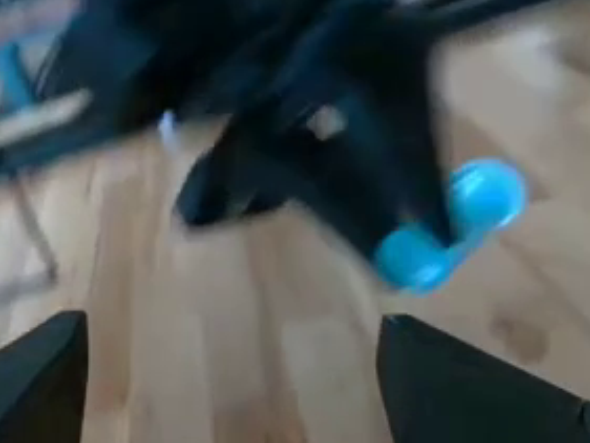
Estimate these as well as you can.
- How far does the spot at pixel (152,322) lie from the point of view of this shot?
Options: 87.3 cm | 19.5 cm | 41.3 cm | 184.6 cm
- 41.3 cm
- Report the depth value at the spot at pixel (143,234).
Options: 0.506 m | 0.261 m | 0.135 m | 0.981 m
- 0.506 m
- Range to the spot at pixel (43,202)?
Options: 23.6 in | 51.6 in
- 23.6 in
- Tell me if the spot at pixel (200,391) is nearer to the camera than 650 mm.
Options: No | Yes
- Yes
